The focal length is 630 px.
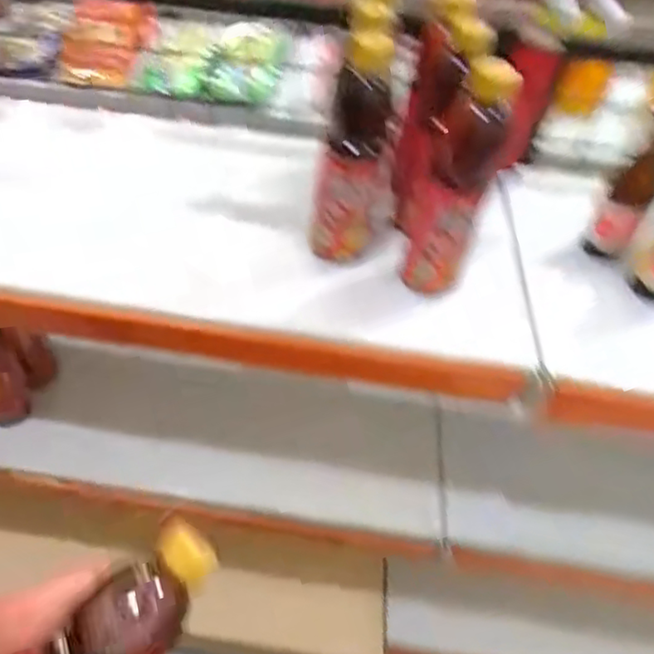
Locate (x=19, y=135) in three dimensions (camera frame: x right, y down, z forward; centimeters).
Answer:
(-34.9, -21.7, 67.5)

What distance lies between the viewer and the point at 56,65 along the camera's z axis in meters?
0.757

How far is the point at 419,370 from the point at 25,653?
1.085 feet

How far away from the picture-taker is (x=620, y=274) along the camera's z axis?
2.012 feet

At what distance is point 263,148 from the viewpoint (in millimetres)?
690

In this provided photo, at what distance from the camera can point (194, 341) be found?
0.505 meters

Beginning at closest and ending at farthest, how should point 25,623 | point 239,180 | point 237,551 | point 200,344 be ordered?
point 25,623
point 200,344
point 239,180
point 237,551

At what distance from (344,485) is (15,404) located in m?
0.414

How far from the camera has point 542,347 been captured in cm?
53.4

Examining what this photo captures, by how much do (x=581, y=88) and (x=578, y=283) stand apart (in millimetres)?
257

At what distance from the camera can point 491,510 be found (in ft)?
2.500

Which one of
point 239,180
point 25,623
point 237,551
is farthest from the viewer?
point 237,551

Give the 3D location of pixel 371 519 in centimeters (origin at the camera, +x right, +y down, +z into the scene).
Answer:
(5.0, 22.8, 76.6)

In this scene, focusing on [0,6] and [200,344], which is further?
[0,6]

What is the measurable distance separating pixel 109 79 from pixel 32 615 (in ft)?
2.116

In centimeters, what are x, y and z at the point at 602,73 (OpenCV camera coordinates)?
(29.3, -27.4, 70.0)

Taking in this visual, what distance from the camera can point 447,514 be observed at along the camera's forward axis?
2.451 ft

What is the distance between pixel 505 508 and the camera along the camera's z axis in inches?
30.22

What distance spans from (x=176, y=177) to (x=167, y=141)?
4.4 centimetres

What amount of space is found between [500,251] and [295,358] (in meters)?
0.219

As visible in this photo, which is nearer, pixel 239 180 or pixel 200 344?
pixel 200 344

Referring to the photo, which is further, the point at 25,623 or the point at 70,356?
the point at 70,356

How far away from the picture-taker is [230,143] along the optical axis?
2.248 ft
